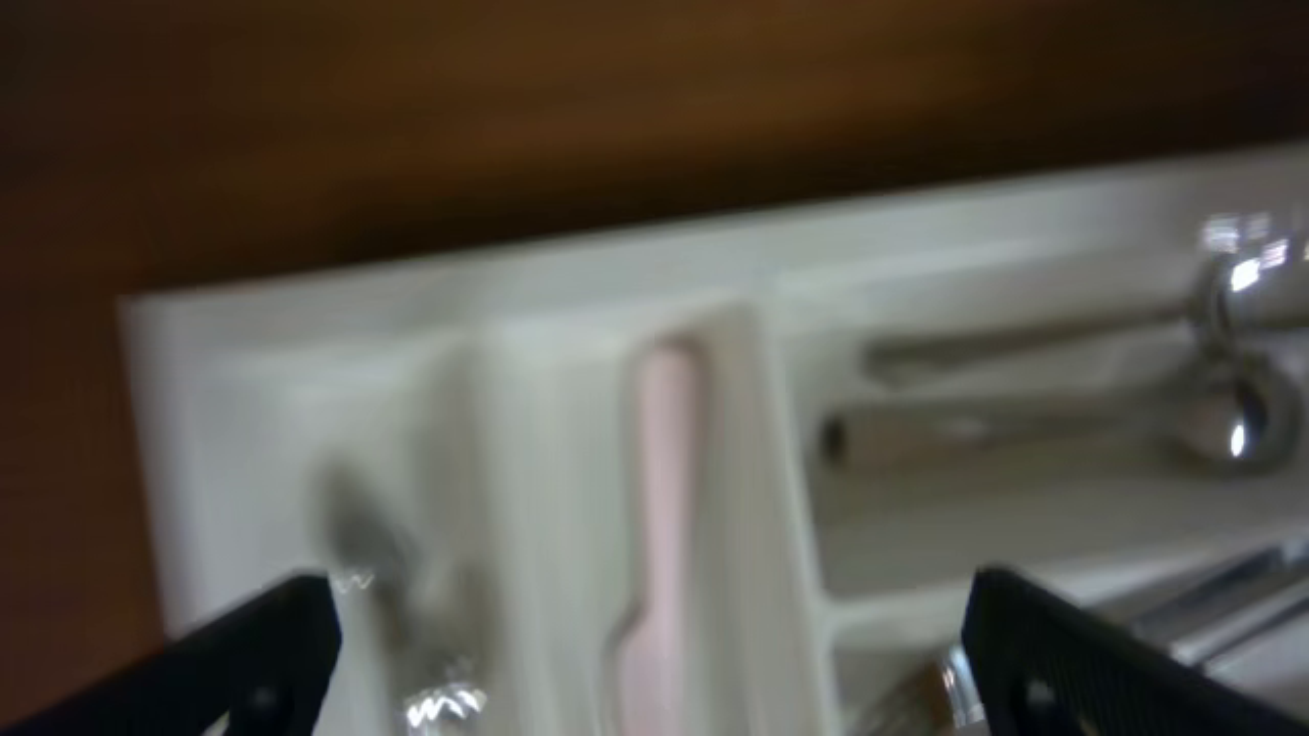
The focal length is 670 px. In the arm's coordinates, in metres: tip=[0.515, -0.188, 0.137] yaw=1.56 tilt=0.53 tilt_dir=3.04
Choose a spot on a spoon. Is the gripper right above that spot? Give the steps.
Spoon: pixel (1224, 409)
Where the gripper would land: (630, 492)
Gap right in the picture ≈ 0.210 m
Gap up in the picture ≈ 0.032 m
Picture right, in the arm's axes = (cos(yaw), sin(yaw)) = (cos(1.56), sin(1.56)) = (0.011, 1.000)
Picture up, in the arm's axes = (-sin(yaw), cos(yaw)) = (-1.000, 0.011)
Move = gap right · picture right + gap up · picture up = 0.210 · (0.011, 1.000) + 0.032 · (-1.000, 0.011) = (-0.030, 0.210) m
Target = tip + move = (0.515, -0.188) + (-0.030, 0.210) = (0.485, 0.022) m
Length of the move = √((-0.030)² + 0.210²) = 0.212 m
Lined up (within 0.02 m)? 0.212 ≥ 0.02, so no
